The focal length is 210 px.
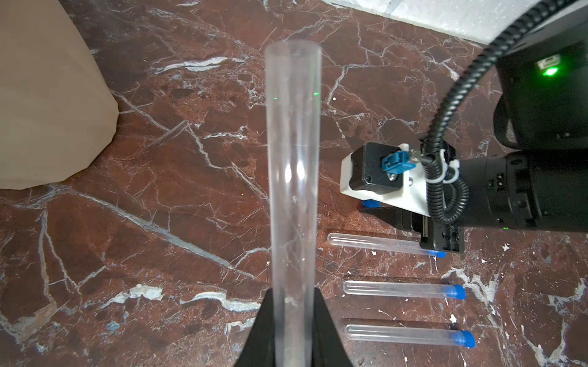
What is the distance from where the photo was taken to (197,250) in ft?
0.759

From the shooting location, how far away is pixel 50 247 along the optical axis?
0.208m

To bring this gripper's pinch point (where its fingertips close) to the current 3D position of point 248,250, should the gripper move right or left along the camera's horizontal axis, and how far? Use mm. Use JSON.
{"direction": "left", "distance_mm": 53}

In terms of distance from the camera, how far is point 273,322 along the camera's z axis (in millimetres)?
68

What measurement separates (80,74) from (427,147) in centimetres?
28.6

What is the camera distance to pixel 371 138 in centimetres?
31.8

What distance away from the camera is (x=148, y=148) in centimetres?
25.2

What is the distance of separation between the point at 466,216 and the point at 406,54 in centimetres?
33.7

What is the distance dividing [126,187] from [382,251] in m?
0.321

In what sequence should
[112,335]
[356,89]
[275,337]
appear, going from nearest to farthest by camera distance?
[275,337], [112,335], [356,89]

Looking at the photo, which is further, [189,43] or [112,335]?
[189,43]

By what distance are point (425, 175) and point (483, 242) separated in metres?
0.265

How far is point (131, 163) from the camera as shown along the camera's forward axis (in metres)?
0.243

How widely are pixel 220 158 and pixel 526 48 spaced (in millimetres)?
271

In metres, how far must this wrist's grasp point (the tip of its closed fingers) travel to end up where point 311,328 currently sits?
0.030

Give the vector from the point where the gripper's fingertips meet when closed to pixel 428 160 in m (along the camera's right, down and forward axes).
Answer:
(0.087, -0.063, 0.037)

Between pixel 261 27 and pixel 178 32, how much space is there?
0.415ft

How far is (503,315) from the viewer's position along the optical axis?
280mm

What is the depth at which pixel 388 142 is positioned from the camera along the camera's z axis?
0.322 meters

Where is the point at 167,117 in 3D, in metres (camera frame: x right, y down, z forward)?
(-0.163, -0.079, 0.267)

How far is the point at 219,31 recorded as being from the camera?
319 mm

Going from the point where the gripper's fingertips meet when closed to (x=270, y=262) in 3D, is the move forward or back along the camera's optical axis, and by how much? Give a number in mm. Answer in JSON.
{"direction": "forward", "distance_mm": 147}

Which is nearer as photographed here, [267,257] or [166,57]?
[267,257]

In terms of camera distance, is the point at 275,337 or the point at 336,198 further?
the point at 336,198

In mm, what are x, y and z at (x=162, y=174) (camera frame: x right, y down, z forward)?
(-157, -8, 246)

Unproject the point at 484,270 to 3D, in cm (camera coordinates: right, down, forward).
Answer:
(27.1, 11.9, 29.3)

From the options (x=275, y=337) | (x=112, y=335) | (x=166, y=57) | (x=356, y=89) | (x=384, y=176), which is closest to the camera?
(x=275, y=337)
